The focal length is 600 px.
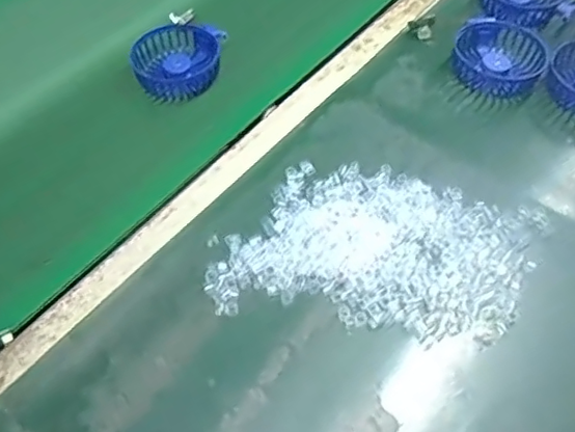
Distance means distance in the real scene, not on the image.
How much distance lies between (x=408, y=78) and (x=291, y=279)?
25.8 centimetres

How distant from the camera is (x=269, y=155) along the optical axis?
0.53m

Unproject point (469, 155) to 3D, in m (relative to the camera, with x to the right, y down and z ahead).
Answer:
(0.164, -0.055, 0.536)

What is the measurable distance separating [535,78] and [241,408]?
413 mm

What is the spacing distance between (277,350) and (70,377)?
0.14 m

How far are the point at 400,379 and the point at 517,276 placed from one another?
0.13 m

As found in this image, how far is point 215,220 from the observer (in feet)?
1.61

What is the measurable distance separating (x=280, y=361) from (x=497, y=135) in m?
0.29

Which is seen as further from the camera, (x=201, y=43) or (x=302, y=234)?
(x=201, y=43)

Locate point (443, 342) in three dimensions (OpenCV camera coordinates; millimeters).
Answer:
(112, 89, 436)

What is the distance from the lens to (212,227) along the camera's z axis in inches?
19.10

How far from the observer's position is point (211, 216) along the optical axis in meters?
0.49

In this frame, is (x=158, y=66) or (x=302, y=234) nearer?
(x=302, y=234)

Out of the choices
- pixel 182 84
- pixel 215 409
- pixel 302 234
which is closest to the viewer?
pixel 215 409

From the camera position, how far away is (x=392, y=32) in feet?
2.07

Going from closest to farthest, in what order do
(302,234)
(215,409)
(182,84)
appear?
(215,409) → (302,234) → (182,84)

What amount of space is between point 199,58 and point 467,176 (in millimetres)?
292

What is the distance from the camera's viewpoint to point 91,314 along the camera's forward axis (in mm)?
451

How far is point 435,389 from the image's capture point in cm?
41.6

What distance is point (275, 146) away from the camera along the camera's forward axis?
0.54 metres

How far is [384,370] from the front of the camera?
16.67 inches

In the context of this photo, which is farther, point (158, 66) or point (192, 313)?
point (158, 66)

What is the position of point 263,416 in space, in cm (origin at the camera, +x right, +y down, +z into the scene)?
(-1.6, 13.2, 40.7)
